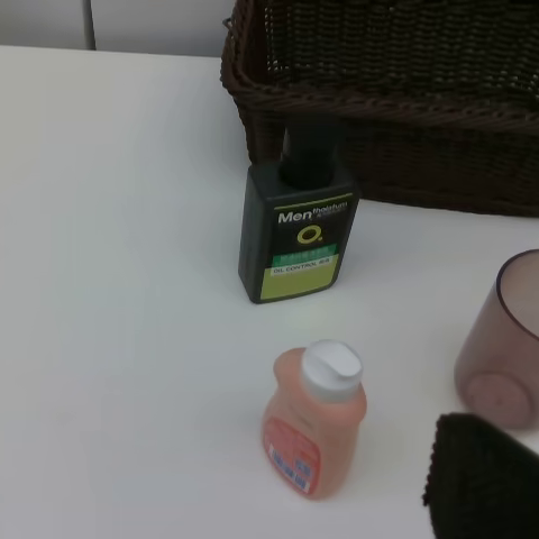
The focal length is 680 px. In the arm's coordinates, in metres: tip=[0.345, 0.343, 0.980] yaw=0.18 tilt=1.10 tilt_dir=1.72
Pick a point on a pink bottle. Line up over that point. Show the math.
Pink bottle: pixel (316, 418)
Going straight down, the gripper lands: below the picture
Gap right in the picture ~ 0.079 m
Gap up in the picture ~ 0.124 m
Picture right, in the arm's axes = (cos(yaw), sin(yaw)) = (cos(0.18), sin(0.18)) = (0.984, 0.179)
Picture up, in the arm's axes = (-sin(yaw), cos(yaw)) = (-0.179, 0.984)
Move = gap right * picture right + gap up * picture up = 0.079 * (0.984, 0.179) + 0.124 * (-0.179, 0.984) = (0.056, 0.136) m
New position = tip + move = (0.345, 0.343) + (0.056, 0.136) = (0.401, 0.479) m
Distance to move = sqrt(0.056**2 + 0.136**2) = 0.147 m
Lined up before the move (within 0.02 m)? 0.147 >= 0.02, so no
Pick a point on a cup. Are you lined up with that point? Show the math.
Cup: pixel (503, 343)
Going straight down, the gripper lands: below the picture
Gap right in the picture ~ 0.195 m
Gap up in the picture ~ 0.173 m
Picture right, in the arm's axes = (cos(yaw), sin(yaw)) = (cos(0.18), sin(0.18)) = (0.984, 0.179)
Picture up, in the arm's axes = (-sin(yaw), cos(yaw)) = (-0.179, 0.984)
Move = gap right * picture right + gap up * picture up = 0.195 * (0.984, 0.179) + 0.173 * (-0.179, 0.984) = (0.161, 0.205) m
New position = tip + move = (0.345, 0.343) + (0.161, 0.205) = (0.506, 0.548) m
Distance to move = sqrt(0.161**2 + 0.205**2) = 0.261 m
Lined up (within 0.02 m)? 0.261 >= 0.02, so no
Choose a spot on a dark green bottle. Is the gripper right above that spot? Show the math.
Dark green bottle: pixel (298, 231)
Going straight down, the gripper lands: below the picture
Gap right in the picture ~ 0.087 m
Gap up in the picture ~ 0.271 m
Picture right, in the arm's axes = (cos(yaw), sin(yaw)) = (cos(0.18), sin(0.18)) = (0.984, 0.179)
Picture up, in the arm's axes = (-sin(yaw), cos(yaw)) = (-0.179, 0.984)
Move = gap right * picture right + gap up * picture up = 0.087 * (0.984, 0.179) + 0.271 * (-0.179, 0.984) = (0.037, 0.282) m
New position = tip + move = (0.345, 0.343) + (0.037, 0.282) = (0.382, 0.625) m
Distance to move = sqrt(0.037**2 + 0.282**2) = 0.284 m
Lined up (within 0.02 m)? 0.284 >= 0.02, so no
